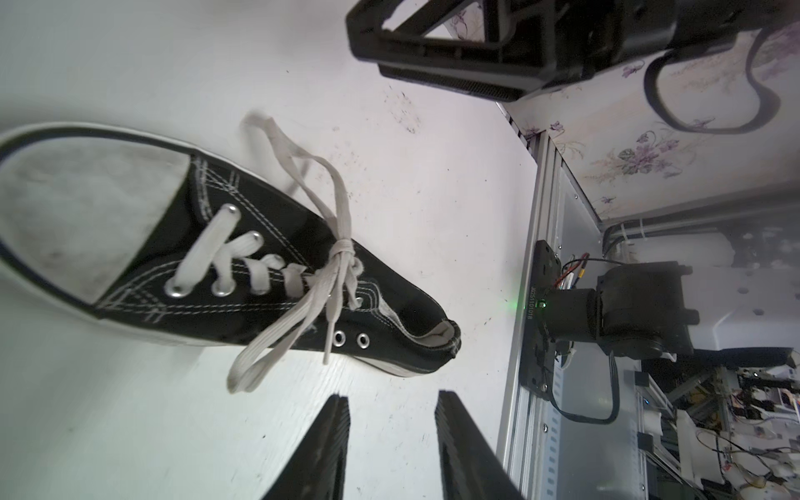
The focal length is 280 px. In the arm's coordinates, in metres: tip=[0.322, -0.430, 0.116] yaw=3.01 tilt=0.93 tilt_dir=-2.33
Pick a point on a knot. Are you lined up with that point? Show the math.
Knot: at (343, 247)
Where the gripper would land, going straight down: (290, 365)
Error right in the image: about 0.003 m
Error up in the image: about 0.061 m
Image right, in the arm's axes = (cos(yaw), sin(yaw)) = (cos(3.01), sin(3.01)) = (-0.991, 0.131)
Image up, in the arm's axes = (-sin(yaw), cos(yaw)) = (-0.131, -0.991)
Move = error right * image right + error up * image up = 0.003 * (-0.991, 0.131) + 0.061 * (-0.131, -0.991) = (-0.011, -0.060) m
New position = tip + move = (0.322, -0.430) + (-0.011, -0.060) = (0.311, -0.490) m
Length of the move = sqrt((-0.011)^2 + (-0.060)^2) = 0.061 m
Lined up (within 0.02 m)? 0.061 >= 0.02, so no
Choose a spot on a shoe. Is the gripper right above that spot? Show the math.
Shoe: at (126, 211)
Where the gripper would land, going straight down: (290, 365)
Error right in the image: about -0.082 m
Error up in the image: about 0.065 m
Image right, in the arm's axes = (cos(yaw), sin(yaw)) = (cos(3.01), sin(3.01)) = (-0.991, 0.131)
Image up, in the arm's axes = (-sin(yaw), cos(yaw)) = (-0.131, -0.991)
Move = error right * image right + error up * image up = -0.082 * (-0.991, 0.131) + 0.065 * (-0.131, -0.991) = (0.073, -0.075) m
New position = tip + move = (0.322, -0.430) + (0.073, -0.075) = (0.395, -0.505) m
Length of the move = sqrt(0.073^2 + (-0.075)^2) = 0.105 m
Lined up (within 0.02 m)? 0.105 >= 0.02, so no
